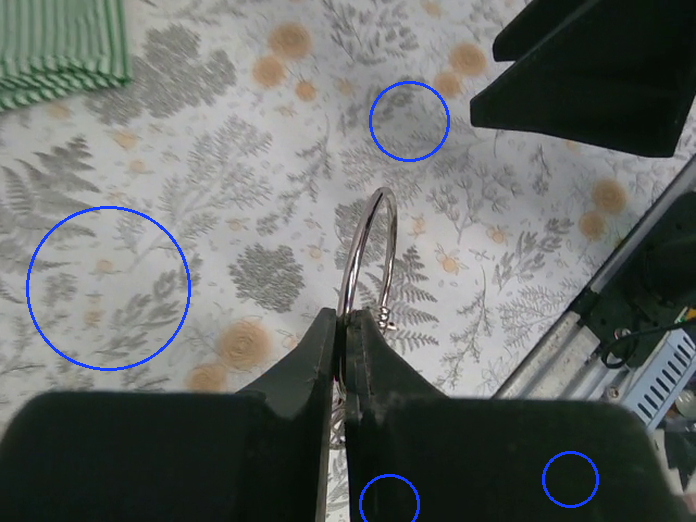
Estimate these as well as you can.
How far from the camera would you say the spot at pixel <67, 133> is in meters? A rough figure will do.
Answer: 0.35 m
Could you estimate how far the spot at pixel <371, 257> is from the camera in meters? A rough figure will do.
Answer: 0.38 m
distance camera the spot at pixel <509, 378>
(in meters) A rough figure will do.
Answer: 0.38 m
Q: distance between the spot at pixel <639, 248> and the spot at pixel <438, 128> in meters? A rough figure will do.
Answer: 0.24 m
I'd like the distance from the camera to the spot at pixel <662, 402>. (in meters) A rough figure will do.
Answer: 0.40 m
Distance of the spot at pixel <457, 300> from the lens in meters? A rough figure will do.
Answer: 0.38 m
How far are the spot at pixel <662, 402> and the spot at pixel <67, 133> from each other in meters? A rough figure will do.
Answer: 0.59 m
